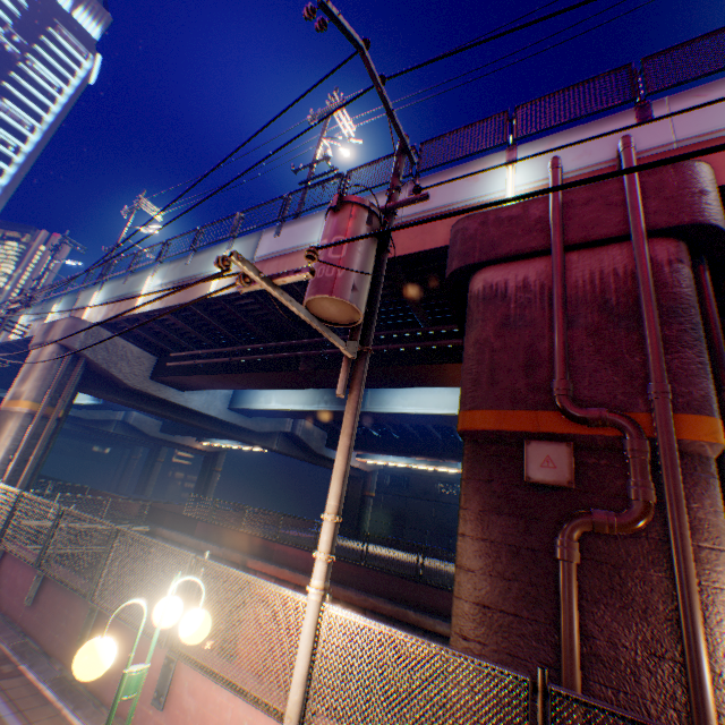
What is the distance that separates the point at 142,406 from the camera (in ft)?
67.6

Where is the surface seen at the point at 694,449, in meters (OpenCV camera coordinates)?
(4.04, 1.05, 4.41)

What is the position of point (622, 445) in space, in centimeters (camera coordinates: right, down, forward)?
(341, 109, 475)

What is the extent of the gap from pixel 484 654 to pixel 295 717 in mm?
2400

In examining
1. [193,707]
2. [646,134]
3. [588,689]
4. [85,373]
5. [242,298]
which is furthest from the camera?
[85,373]

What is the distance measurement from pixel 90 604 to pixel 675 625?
8649 millimetres

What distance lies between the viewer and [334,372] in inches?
540

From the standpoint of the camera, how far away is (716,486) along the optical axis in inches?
168

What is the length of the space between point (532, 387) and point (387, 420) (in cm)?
1426

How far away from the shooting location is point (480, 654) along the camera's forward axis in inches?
182

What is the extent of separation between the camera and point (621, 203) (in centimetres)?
597

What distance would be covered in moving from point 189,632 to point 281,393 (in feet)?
62.0

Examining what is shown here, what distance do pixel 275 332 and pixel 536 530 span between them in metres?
12.5

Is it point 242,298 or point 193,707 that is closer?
point 193,707

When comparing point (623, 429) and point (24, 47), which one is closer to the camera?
point (623, 429)

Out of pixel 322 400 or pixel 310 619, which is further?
pixel 322 400

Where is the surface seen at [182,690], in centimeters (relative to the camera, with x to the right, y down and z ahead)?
(-238, 435, 480)

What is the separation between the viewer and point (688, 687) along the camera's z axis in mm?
3502

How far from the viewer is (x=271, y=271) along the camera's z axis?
11.8 meters

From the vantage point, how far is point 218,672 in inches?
176

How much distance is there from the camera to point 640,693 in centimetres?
383

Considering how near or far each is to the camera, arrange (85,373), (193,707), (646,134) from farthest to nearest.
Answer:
(85,373) > (646,134) > (193,707)

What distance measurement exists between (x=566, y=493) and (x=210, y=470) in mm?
56469
